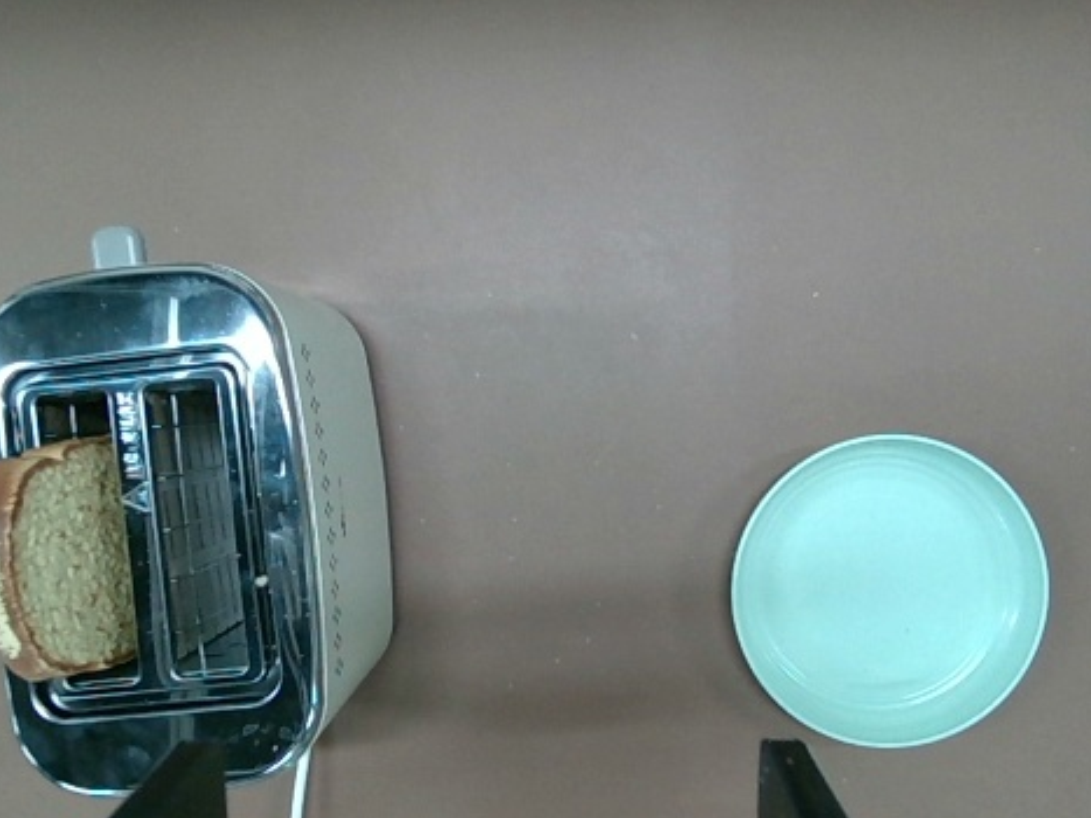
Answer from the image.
The longer of the slice and the green plate at (888, 576) in real life is the green plate.
compared to the toaster, the green plate at (888, 576) is more to the right in this shot.
From the camera's view, relative to the green plate at (888, 576), the slice is on the left.
Pushing the green plate at (888, 576) to the slice moves it, in depth from the camera, closer
The answer for where the toaster is vertically in the image relative to the slice is up.
